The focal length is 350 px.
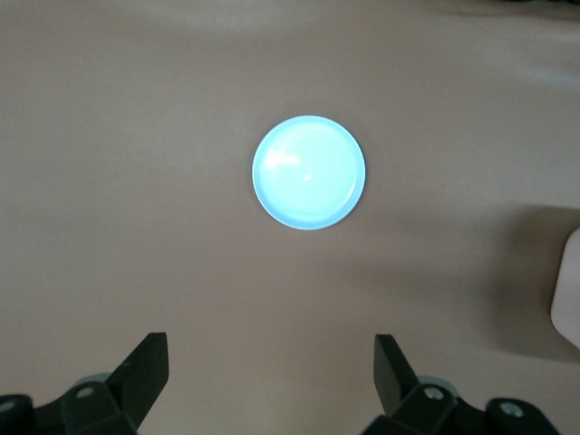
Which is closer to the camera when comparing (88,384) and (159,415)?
(88,384)

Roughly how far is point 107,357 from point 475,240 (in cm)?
71.0

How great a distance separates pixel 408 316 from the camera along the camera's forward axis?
61.0 centimetres

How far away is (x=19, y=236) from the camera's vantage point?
663mm

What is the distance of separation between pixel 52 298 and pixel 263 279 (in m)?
0.417

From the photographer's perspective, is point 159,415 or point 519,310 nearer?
point 519,310

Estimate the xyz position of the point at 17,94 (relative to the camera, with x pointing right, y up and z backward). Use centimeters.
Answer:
(-49.8, 22.9, -63.1)

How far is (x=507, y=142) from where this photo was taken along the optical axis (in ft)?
1.842

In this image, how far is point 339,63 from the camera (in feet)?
1.875

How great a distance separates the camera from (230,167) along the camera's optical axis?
609 millimetres

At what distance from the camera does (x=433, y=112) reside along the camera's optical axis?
56.7 centimetres

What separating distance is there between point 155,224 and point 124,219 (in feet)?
0.195

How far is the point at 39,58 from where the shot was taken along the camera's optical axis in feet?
2.032

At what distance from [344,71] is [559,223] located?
43.0 centimetres

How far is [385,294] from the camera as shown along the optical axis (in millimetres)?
609

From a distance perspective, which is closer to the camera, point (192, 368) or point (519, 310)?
point (519, 310)

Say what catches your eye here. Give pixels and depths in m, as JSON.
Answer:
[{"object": "blue plate", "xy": [309, 172], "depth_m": 0.591}]

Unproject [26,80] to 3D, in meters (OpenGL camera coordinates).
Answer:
(-0.478, 0.254, -0.626)
